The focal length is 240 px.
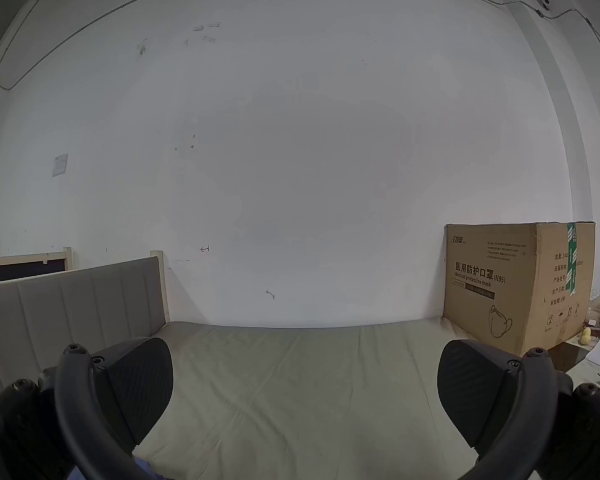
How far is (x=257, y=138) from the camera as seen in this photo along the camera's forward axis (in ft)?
3.71

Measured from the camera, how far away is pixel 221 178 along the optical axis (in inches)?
45.15

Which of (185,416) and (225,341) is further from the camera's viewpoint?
(225,341)

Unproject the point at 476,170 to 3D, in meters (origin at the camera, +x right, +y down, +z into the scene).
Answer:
(1.020, -0.386, 1.095)

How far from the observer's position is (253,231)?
1155 millimetres

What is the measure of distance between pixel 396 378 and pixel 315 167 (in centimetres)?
96.4

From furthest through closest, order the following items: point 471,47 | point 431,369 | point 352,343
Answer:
point 471,47 > point 352,343 > point 431,369

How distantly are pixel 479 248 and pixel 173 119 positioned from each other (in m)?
1.69

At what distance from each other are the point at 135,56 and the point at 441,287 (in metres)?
2.54

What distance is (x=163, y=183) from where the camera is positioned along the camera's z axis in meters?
1.16

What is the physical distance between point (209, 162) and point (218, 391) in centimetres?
103.4

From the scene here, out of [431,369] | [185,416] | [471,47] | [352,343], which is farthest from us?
[471,47]

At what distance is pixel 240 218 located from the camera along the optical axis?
1.15 meters

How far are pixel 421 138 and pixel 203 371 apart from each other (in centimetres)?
145.7

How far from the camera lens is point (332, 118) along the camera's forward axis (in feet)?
3.65

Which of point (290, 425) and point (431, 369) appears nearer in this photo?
point (290, 425)

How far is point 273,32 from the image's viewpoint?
1.09 m

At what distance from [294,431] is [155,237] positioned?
1.16m

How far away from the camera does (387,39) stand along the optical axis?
1065 millimetres

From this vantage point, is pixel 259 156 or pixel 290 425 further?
pixel 259 156

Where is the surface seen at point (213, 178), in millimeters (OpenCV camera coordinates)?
(-443, -313, 1148)

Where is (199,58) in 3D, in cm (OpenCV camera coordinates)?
(-63.6, -111.2, 111.1)

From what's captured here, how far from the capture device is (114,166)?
3.798 feet
